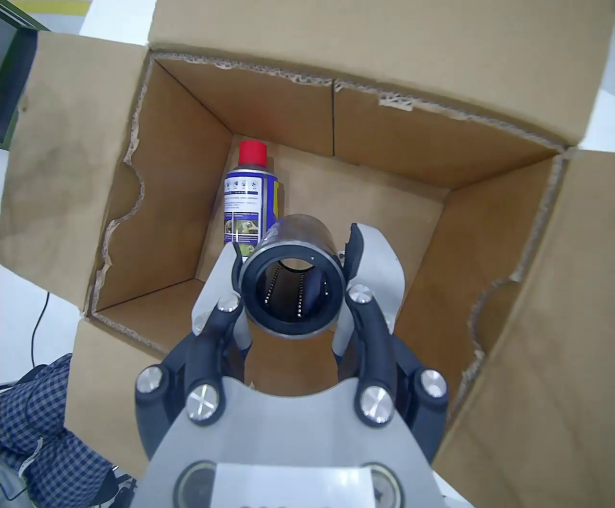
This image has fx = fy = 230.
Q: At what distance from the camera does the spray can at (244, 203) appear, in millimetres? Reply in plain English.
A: About 239 millimeters.
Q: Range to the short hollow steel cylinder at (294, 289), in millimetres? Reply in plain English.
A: Its depth is about 129 millimeters.
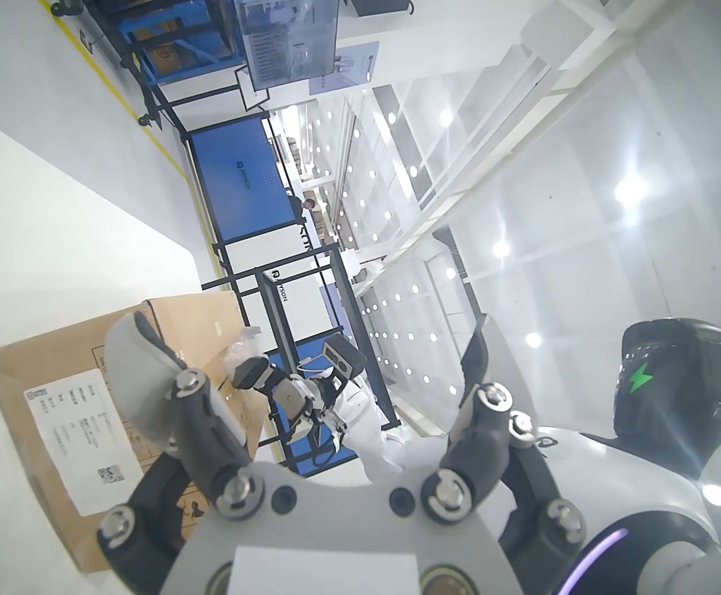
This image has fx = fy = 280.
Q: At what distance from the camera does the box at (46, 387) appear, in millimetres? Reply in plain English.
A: About 196 millimeters.
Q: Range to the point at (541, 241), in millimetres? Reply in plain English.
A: Its depth is about 4506 millimeters.
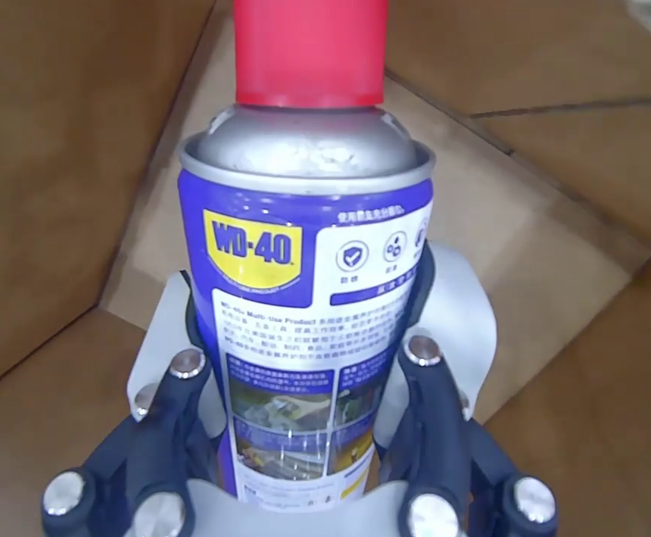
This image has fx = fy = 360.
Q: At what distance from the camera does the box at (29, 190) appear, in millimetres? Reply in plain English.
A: About 123 millimeters.
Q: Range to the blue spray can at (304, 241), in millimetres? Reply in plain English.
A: Its depth is about 70 millimeters.
